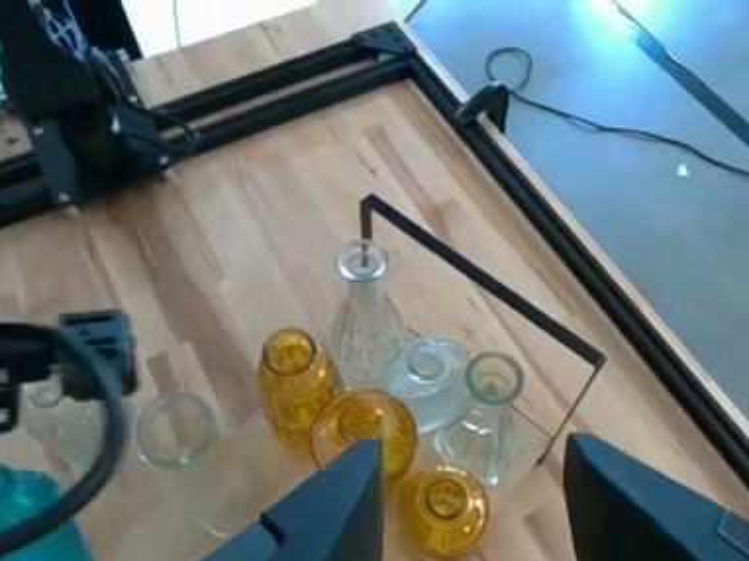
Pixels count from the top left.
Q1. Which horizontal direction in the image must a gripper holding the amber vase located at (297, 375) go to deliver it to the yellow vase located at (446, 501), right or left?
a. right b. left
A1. a.

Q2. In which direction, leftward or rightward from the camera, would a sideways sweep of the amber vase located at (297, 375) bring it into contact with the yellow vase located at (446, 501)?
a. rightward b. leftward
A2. a.

